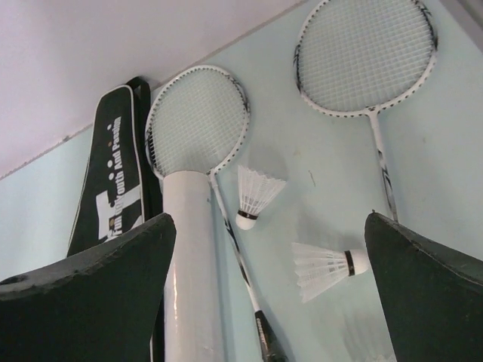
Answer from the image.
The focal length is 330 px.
**Question:** To separate the white tube from the gripper, is it good advice to move the white tube toward the camera image's right?
**Answer:** no

**Question:** Suppose the white tube were carried across to the other side of the gripper. Would the gripper then be to the left of it, as the camera sees it?
**Answer:** yes

